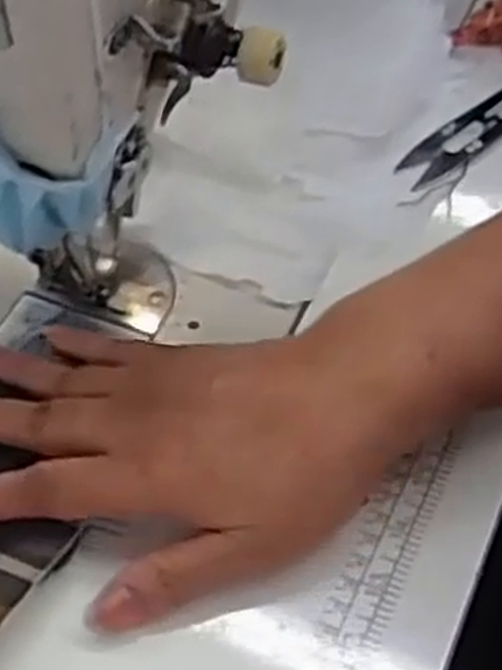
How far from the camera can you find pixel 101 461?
1.234 feet

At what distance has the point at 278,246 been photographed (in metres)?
0.484

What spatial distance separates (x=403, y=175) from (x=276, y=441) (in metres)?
0.198

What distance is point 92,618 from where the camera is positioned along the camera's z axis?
357 mm

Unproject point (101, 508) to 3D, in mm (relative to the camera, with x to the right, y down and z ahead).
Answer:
(-52, 61, 370)

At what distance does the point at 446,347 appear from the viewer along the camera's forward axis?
1.210ft

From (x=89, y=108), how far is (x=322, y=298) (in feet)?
0.537

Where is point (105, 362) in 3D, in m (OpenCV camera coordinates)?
(-0.058, 0.011, 0.421)

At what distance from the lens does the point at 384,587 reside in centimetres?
37.6

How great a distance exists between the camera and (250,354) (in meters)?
0.394

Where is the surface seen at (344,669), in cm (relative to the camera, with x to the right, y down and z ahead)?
(3.2, 11.4, 35.7)

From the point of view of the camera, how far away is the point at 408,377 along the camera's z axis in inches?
14.43

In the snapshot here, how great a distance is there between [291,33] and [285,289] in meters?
0.138

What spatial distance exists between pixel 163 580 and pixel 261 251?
175mm

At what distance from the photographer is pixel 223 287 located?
471 mm

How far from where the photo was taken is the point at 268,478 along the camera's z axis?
0.360 metres

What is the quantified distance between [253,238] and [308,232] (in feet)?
0.085
